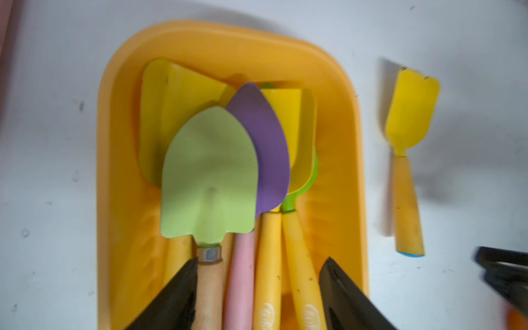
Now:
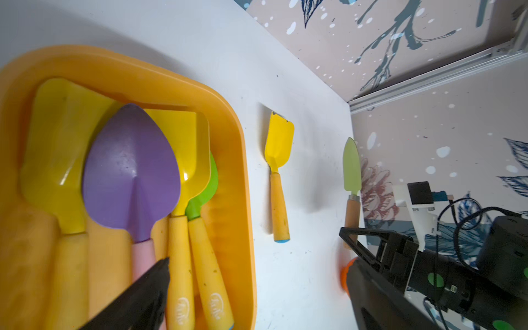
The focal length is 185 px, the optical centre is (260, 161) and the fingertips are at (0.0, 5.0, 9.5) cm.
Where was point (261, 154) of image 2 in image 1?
[379, 130]
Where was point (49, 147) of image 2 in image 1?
[158, 133]
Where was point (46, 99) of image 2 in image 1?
[150, 83]
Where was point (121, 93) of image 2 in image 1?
[218, 70]
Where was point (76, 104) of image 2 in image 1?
[176, 86]
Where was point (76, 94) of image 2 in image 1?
[176, 75]
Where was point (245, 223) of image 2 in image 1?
[357, 227]
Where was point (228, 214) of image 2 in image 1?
[332, 211]
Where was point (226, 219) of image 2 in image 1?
[329, 217]
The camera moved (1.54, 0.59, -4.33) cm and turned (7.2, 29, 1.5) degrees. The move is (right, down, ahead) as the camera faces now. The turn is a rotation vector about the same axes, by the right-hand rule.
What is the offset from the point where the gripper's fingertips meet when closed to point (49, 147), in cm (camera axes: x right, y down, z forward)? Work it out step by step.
Match in image 1: (158, 133)
Lens distortion: small
With the camera's turn undone = (158, 133) rotated by (-7.2, -29, -1.5) degrees = (-32, 153)
Shift in x = -32 - 49 = -81 px
Pixels from centre = -32 - 260 = -292 px
Depth = (focal length · move right - pixels from centre · move ahead) / shift = (185 · 1.54 - (-292) · (-4.33)) / (-81) = (284.9 - 1264.36) / (-81) = -979.46 / (-81) = 12.1 cm
Right of the camera ≈ -13.9 cm
Down from the camera ≈ -0.8 cm
Offset = (right, down, depth) - fingertips = (-13.9, -0.8, 12.1) - (0.0, 5.0, 9.5) = (-13.9, -5.8, 2.6) cm
Between the fingers? no
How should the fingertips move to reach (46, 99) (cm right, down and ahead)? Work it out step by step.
Match in image 1: (150, 83)
Lens distortion: small
With the camera's turn undone = (150, 83) rotated by (-7.2, -29, -1.5) degrees = (-43, 74)
Shift in x = -43 - 46 = -89 px
Pixels from centre = -43 - 260 = -303 px
Depth = (focal length · move right - pixels from centre · move ahead) / shift = (185 · 1.54 - (-303) · (-4.33)) / (-89) = (284.9 - 1311.99) / (-89) = -1027.09 / (-89) = 11.5 cm
Right of the camera ≈ -13.4 cm
Down from the camera ≈ -3.6 cm
Offset = (right, down, depth) - fingertips = (-13.4, -3.6, 11.5) - (0.0, 5.0, 9.5) = (-13.4, -8.6, 2.0) cm
Between the fingers? no
